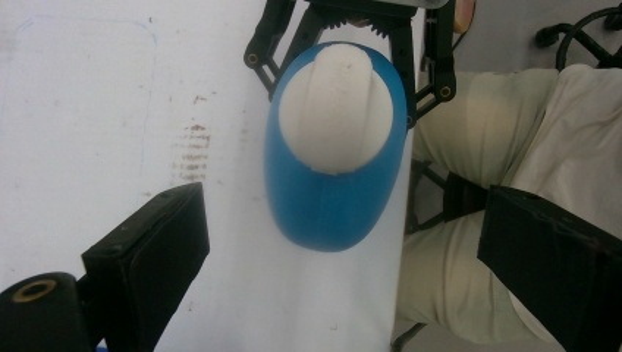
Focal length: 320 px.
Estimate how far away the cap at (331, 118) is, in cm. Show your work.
True size ~ 3.4 cm
Edge pixels: (295, 155), (377, 73)
Size in pixels = sqrt((377 - 295)**2 + (155 - 73)**2) = 116 px
Depth = focal length * true size / size in pixels = 320 * 3.4 / 116 = 9.4 cm
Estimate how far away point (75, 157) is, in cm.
37.0
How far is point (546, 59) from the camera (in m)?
1.003
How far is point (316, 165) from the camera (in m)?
0.098
